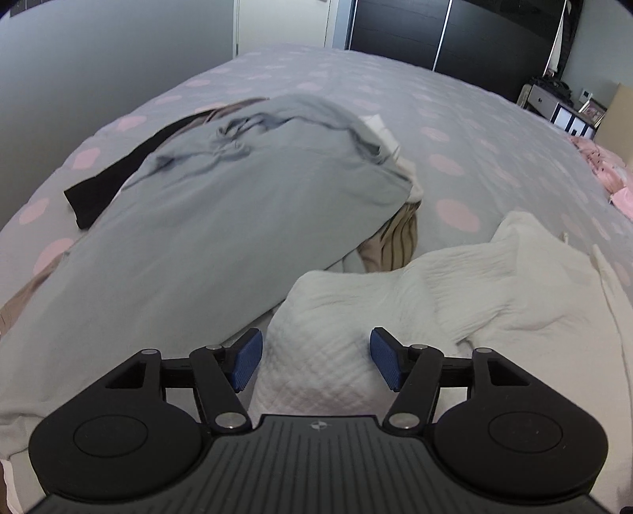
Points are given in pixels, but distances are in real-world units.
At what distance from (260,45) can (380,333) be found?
2.643m

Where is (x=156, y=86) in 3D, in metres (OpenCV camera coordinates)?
(-0.983, -1.081, 1.363)

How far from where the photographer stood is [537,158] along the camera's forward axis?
0.663 meters

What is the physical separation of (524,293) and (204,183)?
0.387 meters

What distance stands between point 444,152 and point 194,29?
1960mm

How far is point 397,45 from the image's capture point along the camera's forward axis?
1759mm

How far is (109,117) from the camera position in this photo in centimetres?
111.9

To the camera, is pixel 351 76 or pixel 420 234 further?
pixel 351 76

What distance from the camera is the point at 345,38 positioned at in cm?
177.9

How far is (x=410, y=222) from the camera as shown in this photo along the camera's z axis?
1.088 ft

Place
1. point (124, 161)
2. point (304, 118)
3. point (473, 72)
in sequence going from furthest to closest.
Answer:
point (473, 72), point (124, 161), point (304, 118)

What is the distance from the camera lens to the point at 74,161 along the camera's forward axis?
0.407 m

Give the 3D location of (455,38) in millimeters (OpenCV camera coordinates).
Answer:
(1031, -1702, 1560)

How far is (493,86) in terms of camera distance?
67.90 inches

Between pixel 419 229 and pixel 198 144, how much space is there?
278 mm

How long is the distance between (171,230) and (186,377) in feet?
0.470

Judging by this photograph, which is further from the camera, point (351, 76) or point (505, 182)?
point (351, 76)

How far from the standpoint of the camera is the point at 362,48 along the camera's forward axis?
185.0 centimetres

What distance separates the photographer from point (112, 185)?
34.2 cm

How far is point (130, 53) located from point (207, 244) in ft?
5.474

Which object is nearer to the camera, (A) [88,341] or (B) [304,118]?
(A) [88,341]

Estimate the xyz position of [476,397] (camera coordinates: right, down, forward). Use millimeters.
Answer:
(41, 34, 62)

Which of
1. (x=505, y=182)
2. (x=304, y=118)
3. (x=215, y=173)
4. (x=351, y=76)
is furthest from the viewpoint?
(x=351, y=76)
